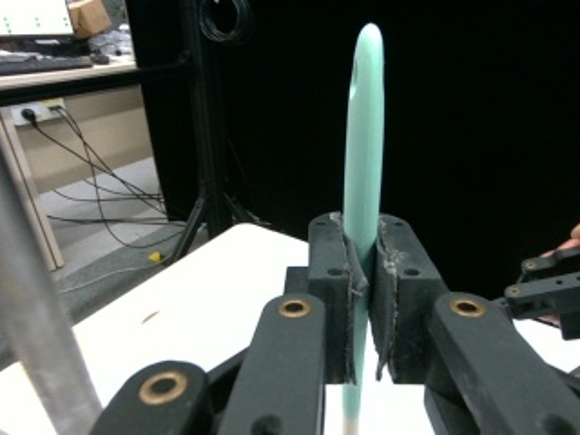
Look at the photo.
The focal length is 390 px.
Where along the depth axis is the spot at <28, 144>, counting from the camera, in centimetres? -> approximately 149.9 cm
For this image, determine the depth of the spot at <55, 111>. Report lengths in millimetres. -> approximately 1508 mm
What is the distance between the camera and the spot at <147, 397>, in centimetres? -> approximately 5.5 cm
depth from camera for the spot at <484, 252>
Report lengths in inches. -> approximately 44.5 in
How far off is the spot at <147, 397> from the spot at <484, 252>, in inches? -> approximately 48.6 in
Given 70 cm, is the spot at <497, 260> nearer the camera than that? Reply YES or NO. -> NO
